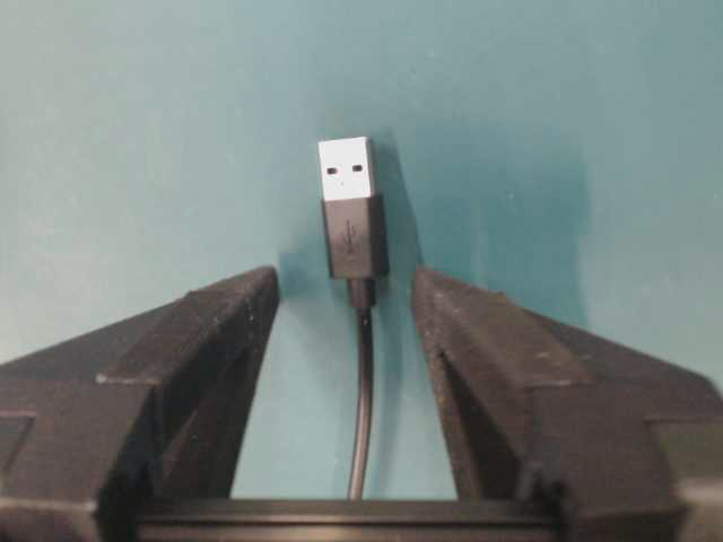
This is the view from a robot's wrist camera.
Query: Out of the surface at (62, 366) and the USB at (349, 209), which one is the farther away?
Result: USB at (349, 209)
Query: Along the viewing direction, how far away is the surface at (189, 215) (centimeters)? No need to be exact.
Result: 16
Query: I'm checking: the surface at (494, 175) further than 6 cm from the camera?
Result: yep
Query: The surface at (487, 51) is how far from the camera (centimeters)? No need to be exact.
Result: 14
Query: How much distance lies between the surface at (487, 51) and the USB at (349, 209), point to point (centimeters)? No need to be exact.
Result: 4
